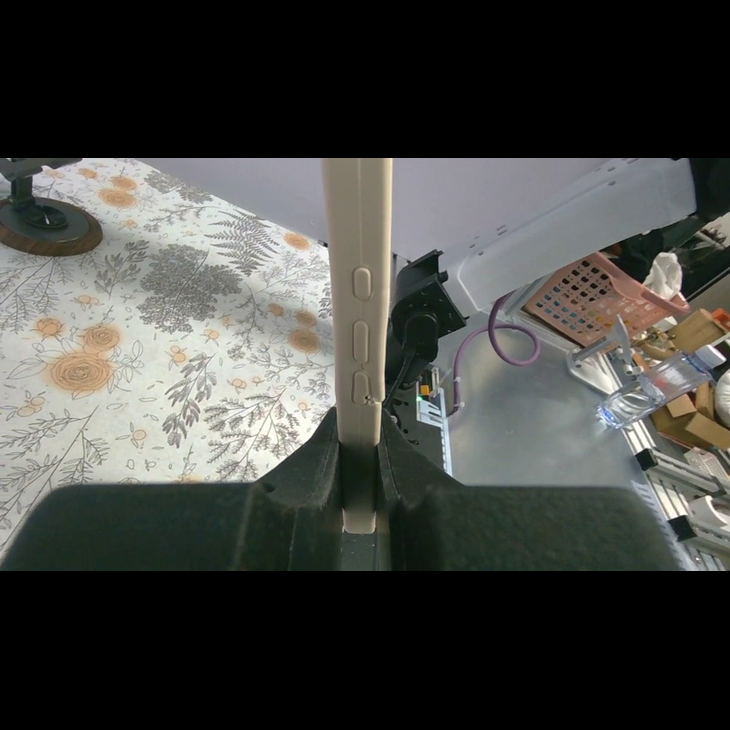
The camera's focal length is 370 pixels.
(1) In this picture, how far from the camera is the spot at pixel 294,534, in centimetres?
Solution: approx. 5.0 cm
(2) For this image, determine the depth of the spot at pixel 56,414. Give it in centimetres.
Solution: approx. 28.1 cm
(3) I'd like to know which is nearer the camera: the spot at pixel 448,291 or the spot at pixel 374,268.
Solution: the spot at pixel 374,268
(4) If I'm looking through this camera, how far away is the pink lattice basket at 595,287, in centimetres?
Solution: approx. 70.8 cm
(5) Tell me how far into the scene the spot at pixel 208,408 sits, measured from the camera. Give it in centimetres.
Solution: approx. 33.9 cm
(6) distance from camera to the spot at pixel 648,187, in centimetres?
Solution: approx. 26.9 cm
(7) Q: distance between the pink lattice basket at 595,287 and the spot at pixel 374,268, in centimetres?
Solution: approx. 78.0 cm
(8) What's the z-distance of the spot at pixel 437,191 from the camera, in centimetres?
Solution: approx. 62.1 cm
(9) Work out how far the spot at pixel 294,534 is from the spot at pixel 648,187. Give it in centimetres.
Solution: approx. 34.6 cm
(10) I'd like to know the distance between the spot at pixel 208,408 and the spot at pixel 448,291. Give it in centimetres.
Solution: approx. 25.0 cm
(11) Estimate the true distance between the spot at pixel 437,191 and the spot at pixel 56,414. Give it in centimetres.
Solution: approx. 59.6 cm
